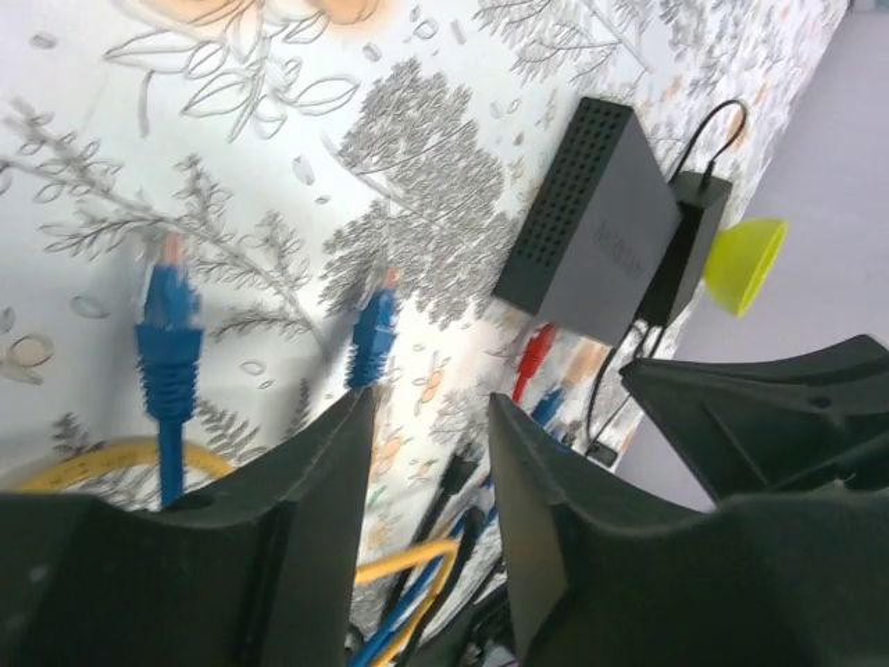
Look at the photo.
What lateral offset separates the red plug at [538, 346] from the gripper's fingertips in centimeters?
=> 5.7 right
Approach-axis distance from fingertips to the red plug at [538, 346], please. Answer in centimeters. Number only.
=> 10.4
